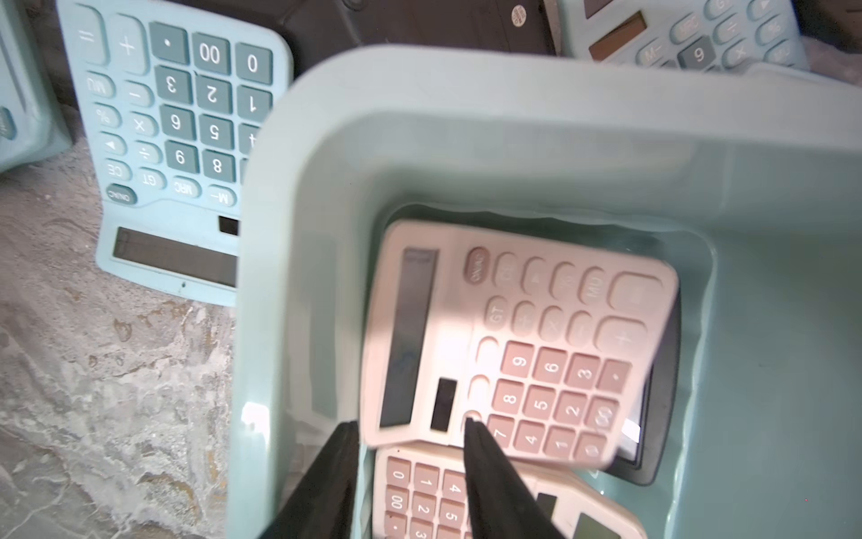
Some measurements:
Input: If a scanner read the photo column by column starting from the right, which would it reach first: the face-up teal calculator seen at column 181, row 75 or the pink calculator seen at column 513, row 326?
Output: the pink calculator
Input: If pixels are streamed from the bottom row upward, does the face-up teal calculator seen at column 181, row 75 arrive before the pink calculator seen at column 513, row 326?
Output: no
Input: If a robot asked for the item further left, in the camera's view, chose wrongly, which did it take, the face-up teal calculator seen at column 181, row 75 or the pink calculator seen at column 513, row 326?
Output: the pink calculator
